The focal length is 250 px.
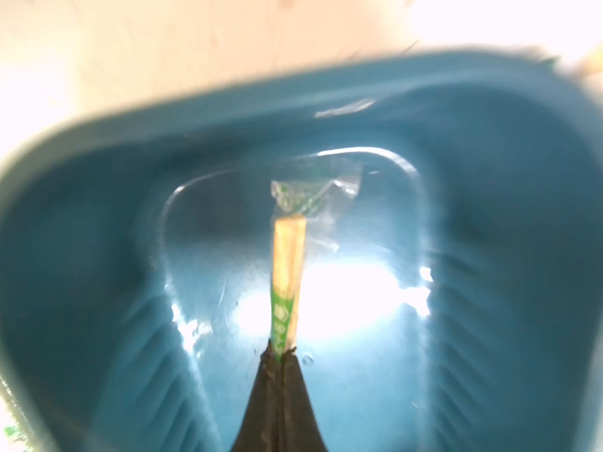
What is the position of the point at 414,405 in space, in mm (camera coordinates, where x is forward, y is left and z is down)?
(157, -67, 100)

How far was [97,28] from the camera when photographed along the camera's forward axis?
9.3 centimetres

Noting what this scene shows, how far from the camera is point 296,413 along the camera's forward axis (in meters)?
0.07

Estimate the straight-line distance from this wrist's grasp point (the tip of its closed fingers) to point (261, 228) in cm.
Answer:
5.5

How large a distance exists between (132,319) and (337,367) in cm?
10.9

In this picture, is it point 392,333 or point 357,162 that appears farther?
point 392,333

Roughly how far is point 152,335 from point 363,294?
105mm

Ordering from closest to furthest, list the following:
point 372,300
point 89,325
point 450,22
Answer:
point 89,325 → point 450,22 → point 372,300

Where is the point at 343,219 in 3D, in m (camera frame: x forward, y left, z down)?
(0.120, -0.019, -0.003)

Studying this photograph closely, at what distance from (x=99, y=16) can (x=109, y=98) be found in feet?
0.09

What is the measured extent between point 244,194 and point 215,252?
0.102 feet

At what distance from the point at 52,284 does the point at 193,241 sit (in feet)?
0.17

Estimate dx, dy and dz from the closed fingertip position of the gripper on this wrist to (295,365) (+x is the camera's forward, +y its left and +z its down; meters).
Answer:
(-0.009, -0.006, -0.006)

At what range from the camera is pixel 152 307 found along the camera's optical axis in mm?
116

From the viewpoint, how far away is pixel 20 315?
0.204ft

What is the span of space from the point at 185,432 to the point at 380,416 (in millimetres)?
113

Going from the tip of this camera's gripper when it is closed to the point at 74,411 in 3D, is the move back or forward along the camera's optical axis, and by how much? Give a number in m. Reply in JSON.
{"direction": "back", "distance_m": 0.018}

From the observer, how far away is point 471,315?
0.388 ft

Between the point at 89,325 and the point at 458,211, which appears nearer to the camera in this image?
the point at 89,325

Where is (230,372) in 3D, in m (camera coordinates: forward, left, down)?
(0.142, 0.041, 0.079)

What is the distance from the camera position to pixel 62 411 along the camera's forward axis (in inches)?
2.89

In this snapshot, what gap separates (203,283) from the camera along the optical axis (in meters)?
0.12

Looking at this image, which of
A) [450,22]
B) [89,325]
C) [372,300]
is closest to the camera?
[89,325]

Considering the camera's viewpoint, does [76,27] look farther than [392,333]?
No

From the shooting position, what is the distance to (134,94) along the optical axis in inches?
3.96

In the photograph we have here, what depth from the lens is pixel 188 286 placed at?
123mm

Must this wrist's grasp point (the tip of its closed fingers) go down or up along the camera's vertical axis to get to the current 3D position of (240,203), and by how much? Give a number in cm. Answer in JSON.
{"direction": "up", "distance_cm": 5.9}
